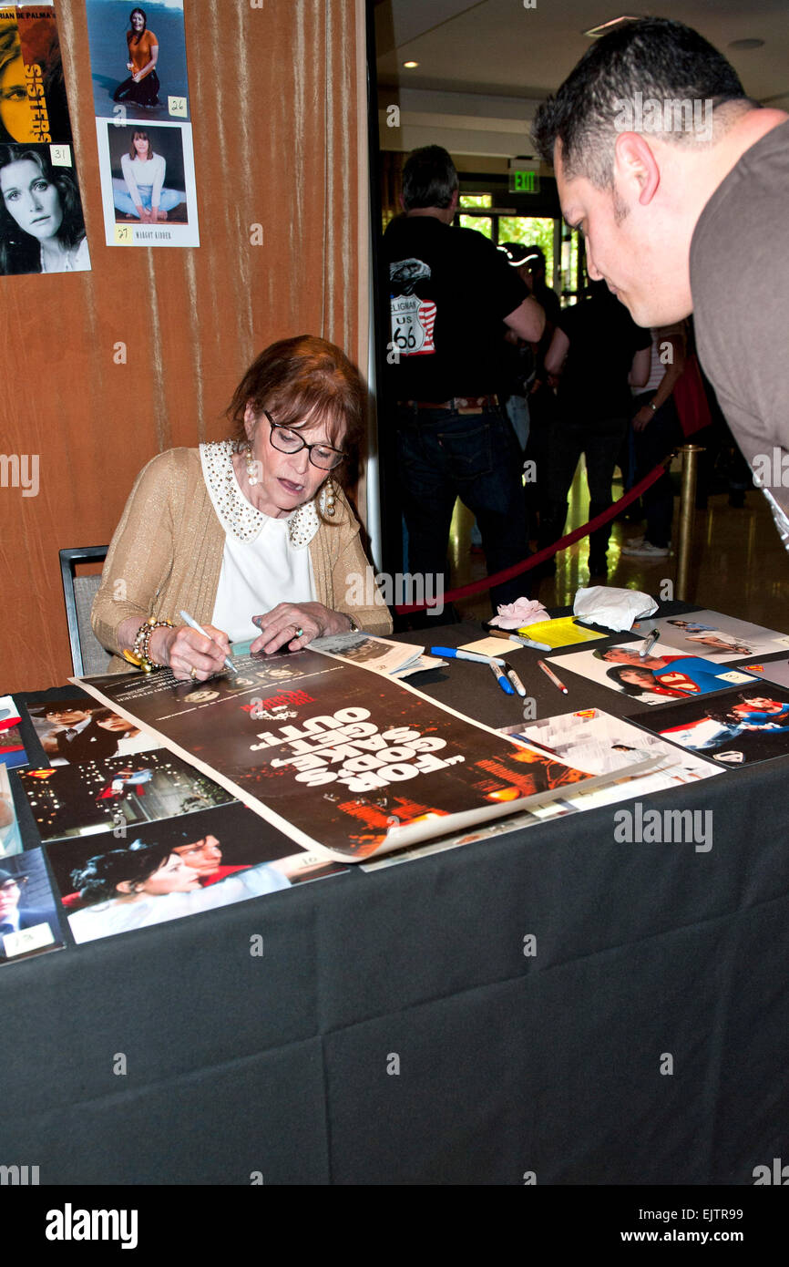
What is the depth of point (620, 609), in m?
1.78
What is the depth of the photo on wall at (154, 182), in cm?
253.7
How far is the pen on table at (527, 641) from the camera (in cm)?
169.3
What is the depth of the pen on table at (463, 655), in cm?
160.1
